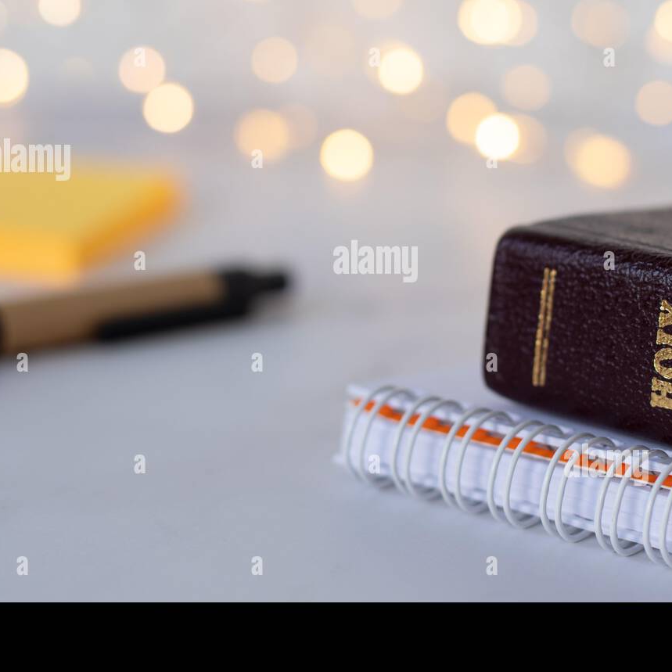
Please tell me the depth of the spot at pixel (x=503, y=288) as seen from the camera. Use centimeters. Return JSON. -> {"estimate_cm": 46.3}
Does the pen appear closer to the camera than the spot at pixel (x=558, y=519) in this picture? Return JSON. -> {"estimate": false}
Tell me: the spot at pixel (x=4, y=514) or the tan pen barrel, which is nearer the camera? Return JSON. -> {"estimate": "spot at pixel (x=4, y=514)"}
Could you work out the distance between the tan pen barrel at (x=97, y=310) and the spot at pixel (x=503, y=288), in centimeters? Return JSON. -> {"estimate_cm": 16.1}
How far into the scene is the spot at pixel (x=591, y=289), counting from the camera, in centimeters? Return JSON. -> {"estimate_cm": 44.8}
